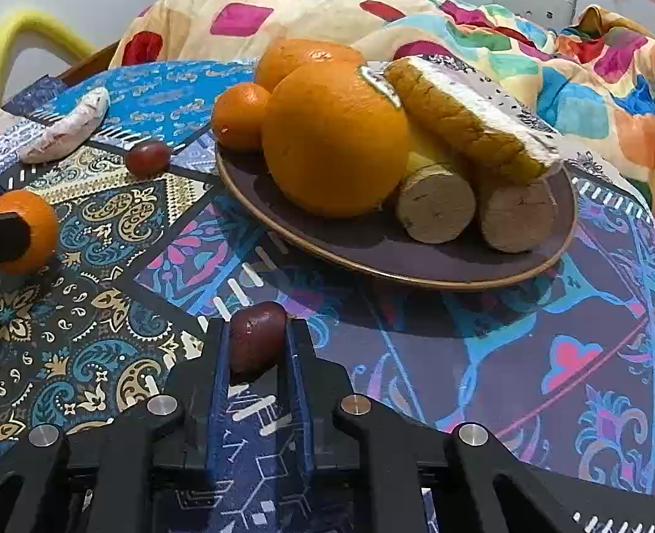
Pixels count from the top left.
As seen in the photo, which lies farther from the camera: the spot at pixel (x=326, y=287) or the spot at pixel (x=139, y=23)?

the spot at pixel (x=139, y=23)

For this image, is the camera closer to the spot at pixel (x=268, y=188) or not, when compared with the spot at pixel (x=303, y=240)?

nope

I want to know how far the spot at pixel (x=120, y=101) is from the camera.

10.2 inches

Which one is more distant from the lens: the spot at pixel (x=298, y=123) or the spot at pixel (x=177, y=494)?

the spot at pixel (x=298, y=123)

